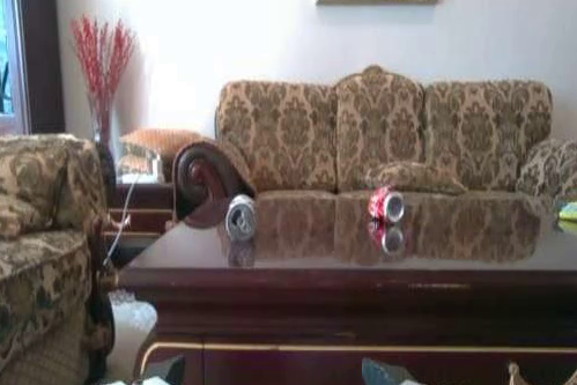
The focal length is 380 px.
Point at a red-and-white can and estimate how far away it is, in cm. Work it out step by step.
Position in the image: (385, 201)
Opposite edges: (370, 198), (404, 210)
Span in pixels = sqrt((404 - 370)**2 + (210 - 198)**2) = 36 px
Real span ~ 8.5 cm
Depth = focal length * real span / span in pixels = 380 * 8.5 / 36 = 89.7 cm
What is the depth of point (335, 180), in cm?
231.3
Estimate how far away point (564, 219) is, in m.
0.91
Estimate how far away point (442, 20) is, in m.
2.51
